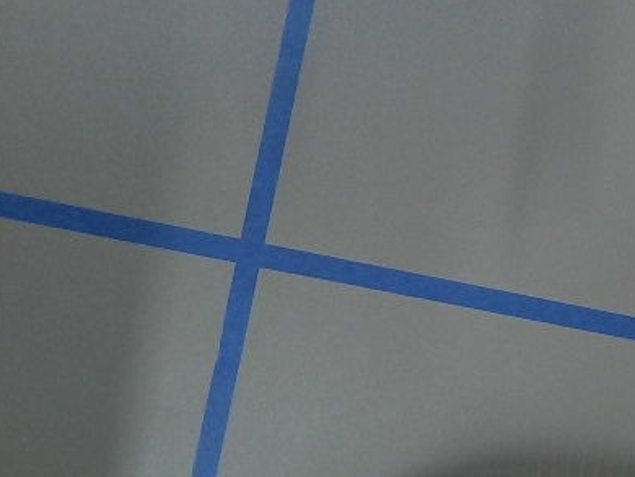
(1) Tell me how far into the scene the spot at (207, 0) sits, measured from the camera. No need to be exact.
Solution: The camera is 30 cm from the spot at (207, 0).
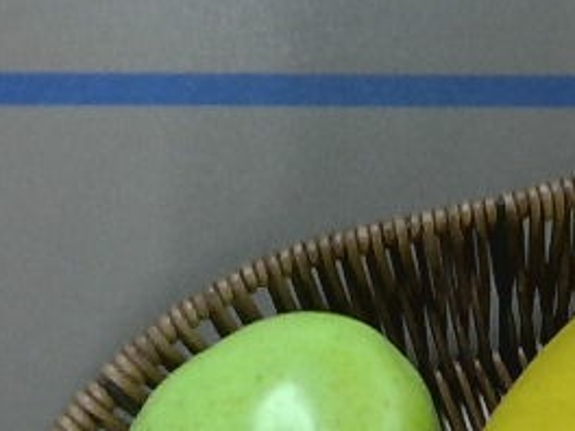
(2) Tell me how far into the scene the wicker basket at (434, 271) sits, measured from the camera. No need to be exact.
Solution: The camera is 26 cm from the wicker basket at (434, 271).
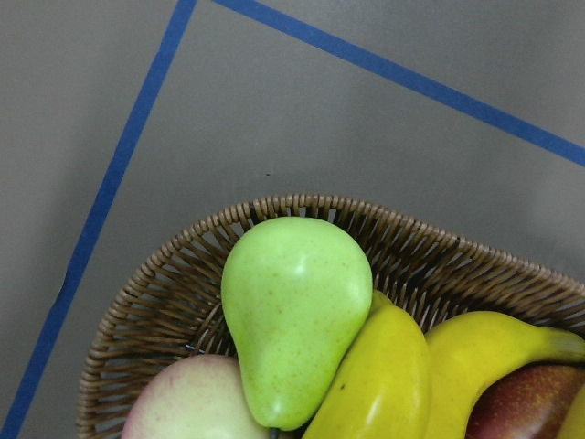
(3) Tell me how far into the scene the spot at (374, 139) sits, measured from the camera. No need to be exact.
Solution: The camera is 25 cm from the spot at (374, 139).
